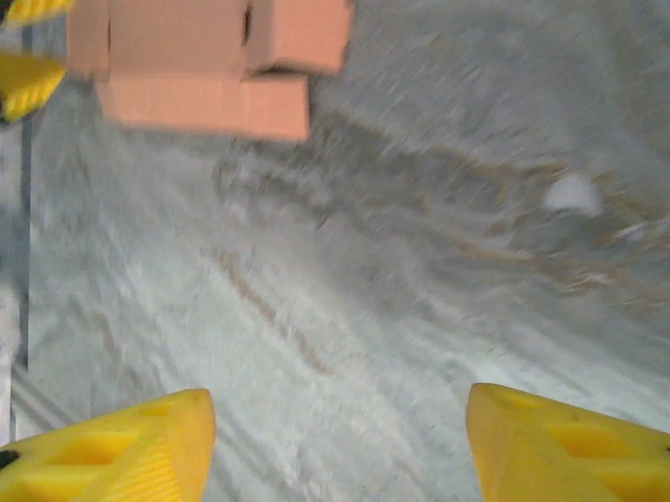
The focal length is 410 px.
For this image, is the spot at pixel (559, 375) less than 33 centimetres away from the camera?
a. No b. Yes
b

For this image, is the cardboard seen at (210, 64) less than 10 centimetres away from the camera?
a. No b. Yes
a

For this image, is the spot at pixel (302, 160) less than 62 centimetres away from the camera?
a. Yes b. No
a

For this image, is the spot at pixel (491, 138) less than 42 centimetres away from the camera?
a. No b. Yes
b

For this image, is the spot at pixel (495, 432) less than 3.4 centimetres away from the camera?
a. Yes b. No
b

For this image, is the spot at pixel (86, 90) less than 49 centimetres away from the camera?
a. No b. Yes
b

